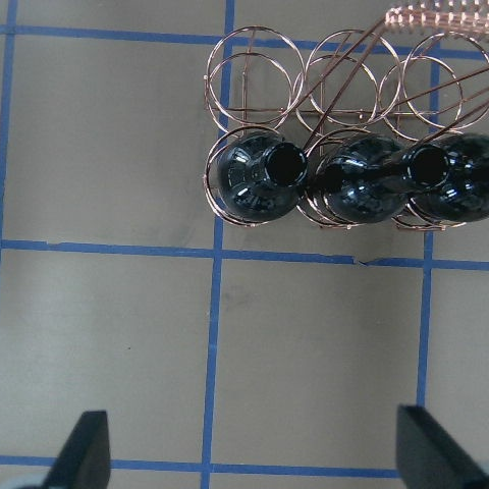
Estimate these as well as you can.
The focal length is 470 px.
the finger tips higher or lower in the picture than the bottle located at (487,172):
lower
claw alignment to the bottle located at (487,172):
0.184 meters right and 0.093 meters up
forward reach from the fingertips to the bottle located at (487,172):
0.187 meters
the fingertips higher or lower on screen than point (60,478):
higher
